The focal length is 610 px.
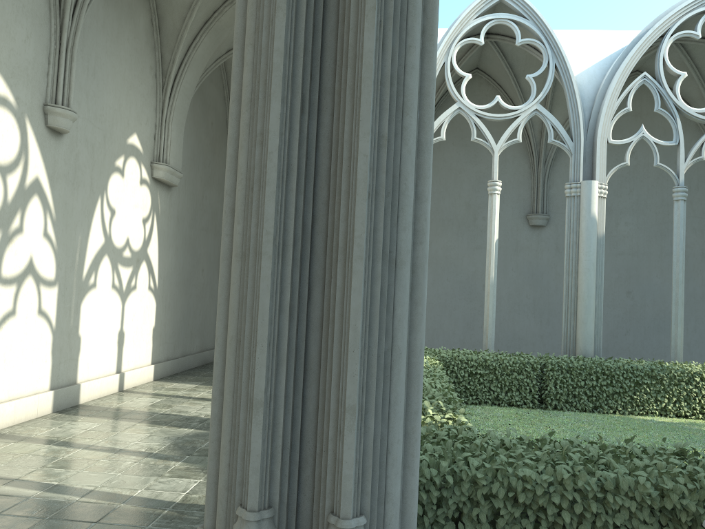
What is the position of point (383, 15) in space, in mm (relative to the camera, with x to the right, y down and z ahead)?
(146, -1156, 2836)

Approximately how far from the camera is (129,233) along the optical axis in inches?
412

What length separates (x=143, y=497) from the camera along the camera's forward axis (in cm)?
512

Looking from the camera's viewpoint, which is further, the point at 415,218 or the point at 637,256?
the point at 637,256

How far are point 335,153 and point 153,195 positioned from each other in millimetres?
9233

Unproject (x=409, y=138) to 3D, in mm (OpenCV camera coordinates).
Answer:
(275, -601, 2920)

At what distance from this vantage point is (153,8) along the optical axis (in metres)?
10.9

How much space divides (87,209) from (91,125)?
49.6 inches

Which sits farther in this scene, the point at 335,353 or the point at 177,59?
the point at 177,59

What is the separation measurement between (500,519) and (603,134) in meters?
9.57

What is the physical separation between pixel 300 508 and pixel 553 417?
735cm

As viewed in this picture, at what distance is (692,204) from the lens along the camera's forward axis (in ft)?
49.5

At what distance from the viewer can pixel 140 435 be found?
7.25 meters

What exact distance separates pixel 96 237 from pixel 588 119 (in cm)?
896

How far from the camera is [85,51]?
881cm

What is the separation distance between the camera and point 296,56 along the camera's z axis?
2862 mm

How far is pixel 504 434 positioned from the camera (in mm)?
7850

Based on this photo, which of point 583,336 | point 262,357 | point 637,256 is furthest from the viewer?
point 637,256

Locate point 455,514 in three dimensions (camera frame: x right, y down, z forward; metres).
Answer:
(0.55, 1.33, 3.26)

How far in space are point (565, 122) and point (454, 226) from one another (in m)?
3.70

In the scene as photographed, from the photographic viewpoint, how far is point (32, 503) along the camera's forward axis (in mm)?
4849

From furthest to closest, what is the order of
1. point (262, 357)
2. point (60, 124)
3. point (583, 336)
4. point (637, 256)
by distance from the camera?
point (637, 256) → point (583, 336) → point (60, 124) → point (262, 357)
